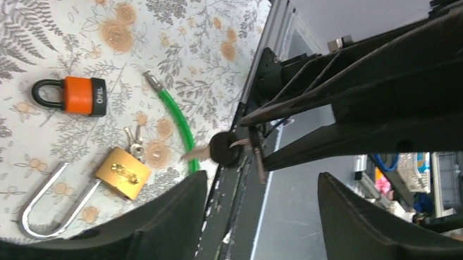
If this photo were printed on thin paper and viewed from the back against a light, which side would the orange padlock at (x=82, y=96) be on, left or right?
right

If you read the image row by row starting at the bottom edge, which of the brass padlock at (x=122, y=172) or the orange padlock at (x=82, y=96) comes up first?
the brass padlock

